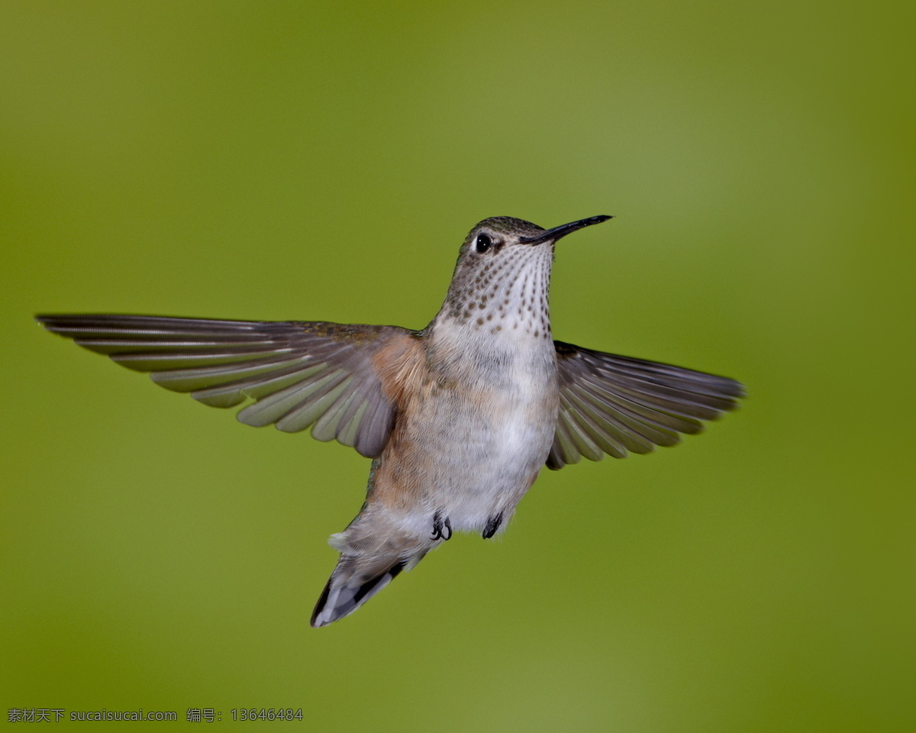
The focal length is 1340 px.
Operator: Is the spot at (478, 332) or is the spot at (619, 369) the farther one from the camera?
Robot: The spot at (619, 369)
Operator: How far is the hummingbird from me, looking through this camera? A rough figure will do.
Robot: 21 cm
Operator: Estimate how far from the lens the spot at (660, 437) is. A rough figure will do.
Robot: 24 cm
